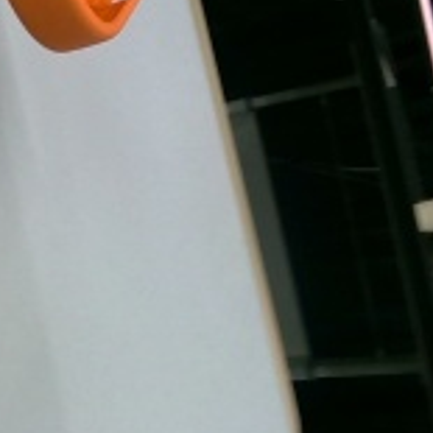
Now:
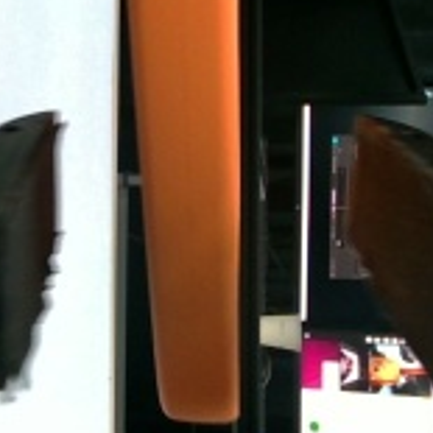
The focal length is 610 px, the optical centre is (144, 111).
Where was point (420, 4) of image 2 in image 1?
out of view
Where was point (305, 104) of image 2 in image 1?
out of view
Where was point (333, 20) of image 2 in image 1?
out of view
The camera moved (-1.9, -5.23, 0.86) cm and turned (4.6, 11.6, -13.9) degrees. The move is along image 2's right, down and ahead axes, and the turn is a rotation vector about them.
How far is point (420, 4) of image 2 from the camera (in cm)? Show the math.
Match in image 1: out of view, so can't triangulate
Estimated depth: about 192.4 cm
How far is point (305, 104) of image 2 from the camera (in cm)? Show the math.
Match in image 1: out of view, so can't triangulate
Estimated depth: about 163.4 cm
